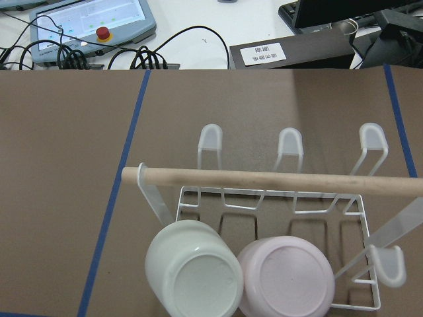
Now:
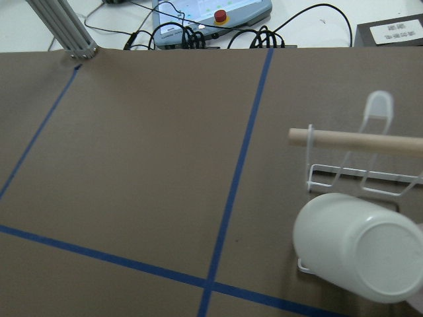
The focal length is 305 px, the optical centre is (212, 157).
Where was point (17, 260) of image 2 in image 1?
out of view
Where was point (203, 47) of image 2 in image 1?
[85, 65]
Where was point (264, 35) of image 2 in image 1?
[145, 54]
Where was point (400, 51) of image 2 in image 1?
[261, 73]
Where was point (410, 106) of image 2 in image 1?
[268, 124]
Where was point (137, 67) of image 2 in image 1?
[5, 89]
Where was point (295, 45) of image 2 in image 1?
[178, 64]
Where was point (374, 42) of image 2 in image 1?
[243, 63]
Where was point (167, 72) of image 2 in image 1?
[39, 94]
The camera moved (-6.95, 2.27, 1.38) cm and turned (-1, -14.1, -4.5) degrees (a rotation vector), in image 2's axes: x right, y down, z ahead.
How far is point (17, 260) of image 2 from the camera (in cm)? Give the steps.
In image 1: out of view, so can't triangulate
Depth ≈ 44.0 cm
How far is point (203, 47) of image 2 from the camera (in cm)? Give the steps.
In image 1: (85, 65)
Lens distortion: small
With the camera's turn undone = (85, 65) rotated by (1, 14.1, 4.5) degrees = (173, 59)
Disparity in x = 173 - 203 = -30 px
Pixels from centre = 173 - 212 = -39 px
Depth = (focal length * move right - pixels from centre * move ahead) / disparity = (305 * (-6.95) - (-39) * 1.38) / (-30) = (-2119.75 - (-53.82)) / (-30) = -2065.93 / (-30) = 68.9 cm
